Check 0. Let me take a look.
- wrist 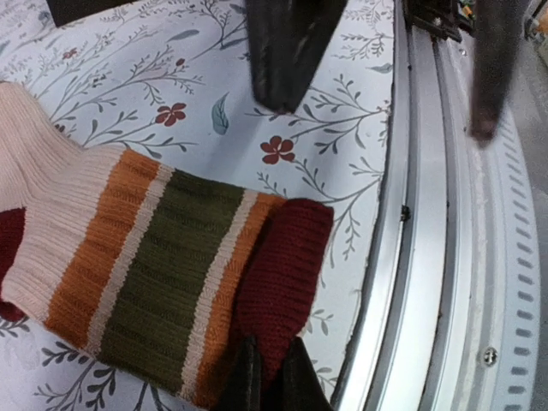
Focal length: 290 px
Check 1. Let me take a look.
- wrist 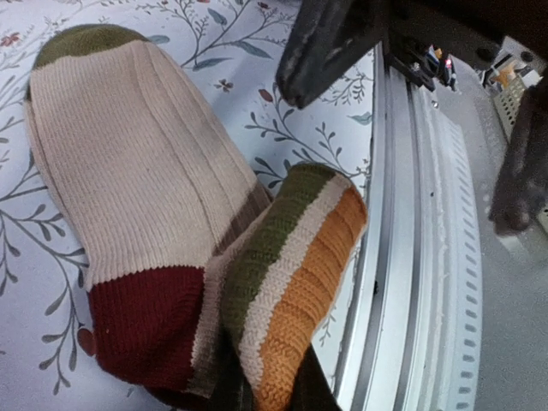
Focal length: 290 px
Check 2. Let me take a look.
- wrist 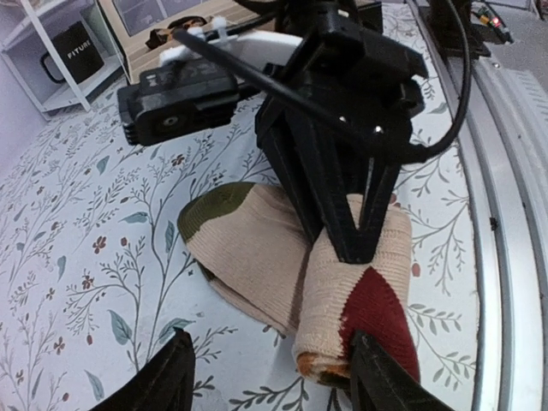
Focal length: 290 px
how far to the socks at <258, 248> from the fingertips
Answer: Around 79 mm, I'd say.
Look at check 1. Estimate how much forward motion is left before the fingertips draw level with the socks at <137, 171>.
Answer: Around 37 mm to go.
